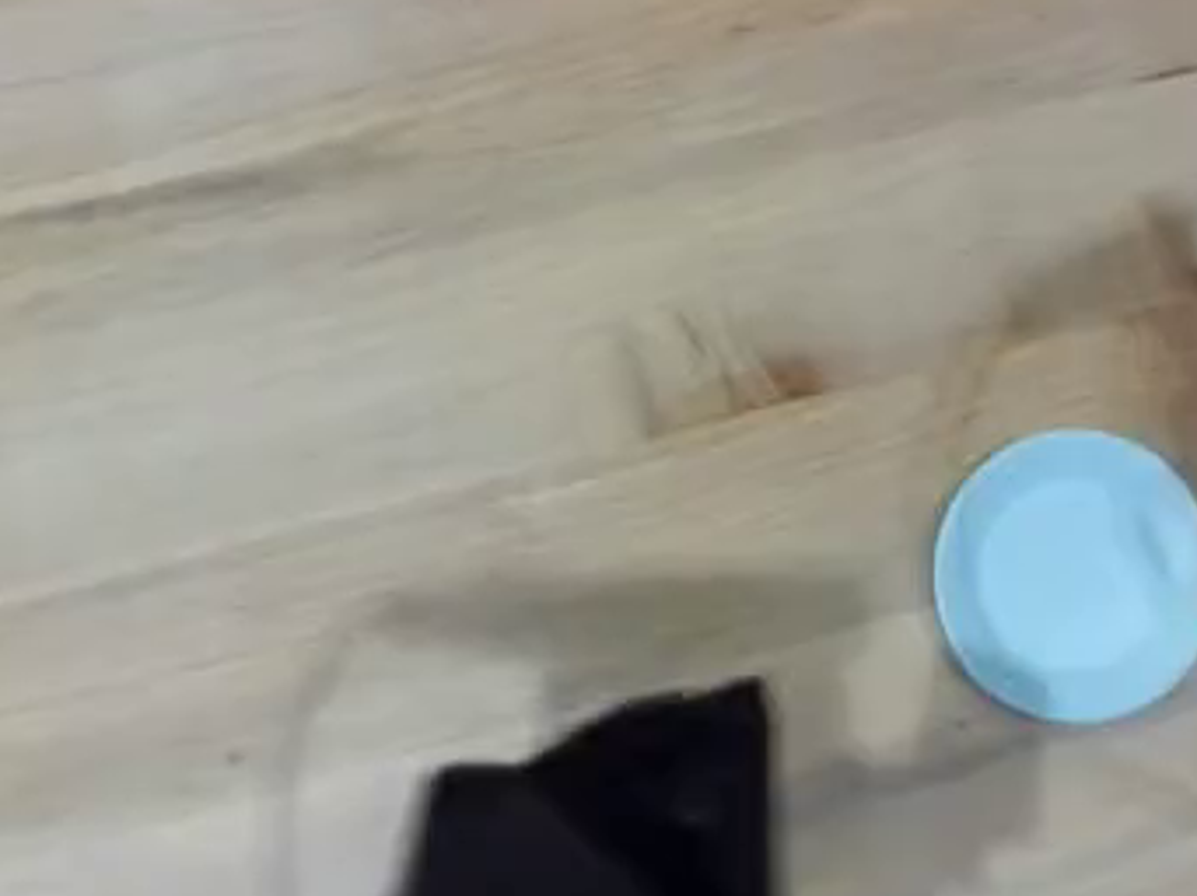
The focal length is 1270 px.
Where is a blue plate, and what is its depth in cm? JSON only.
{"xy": [1079, 582], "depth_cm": 50.1}
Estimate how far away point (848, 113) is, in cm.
50.2
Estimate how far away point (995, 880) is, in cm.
49.8
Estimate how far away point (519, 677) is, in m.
0.480
